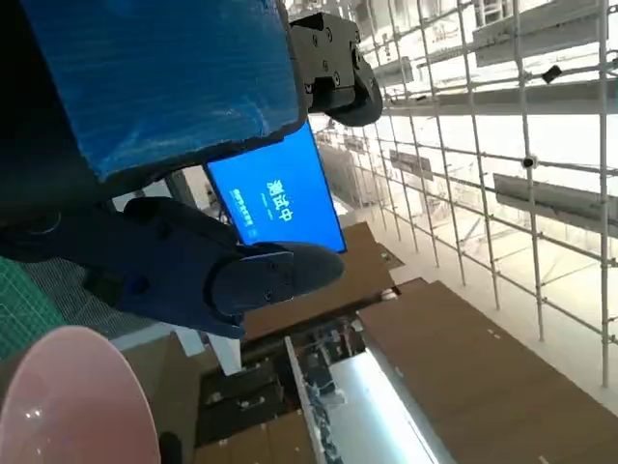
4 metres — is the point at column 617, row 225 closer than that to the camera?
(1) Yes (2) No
1

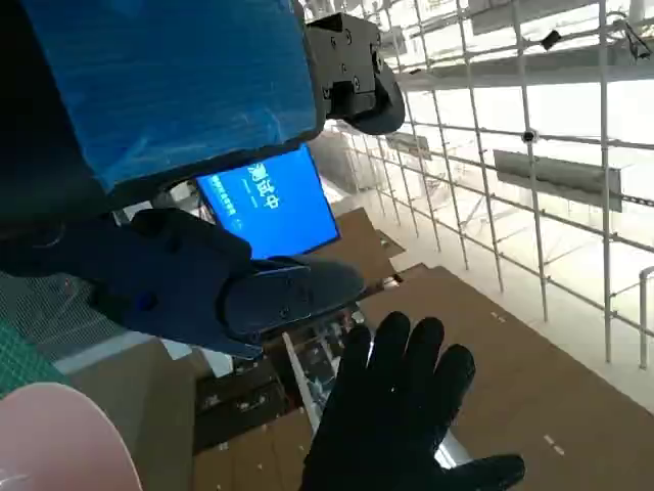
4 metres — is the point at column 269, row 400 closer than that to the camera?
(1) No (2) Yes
2

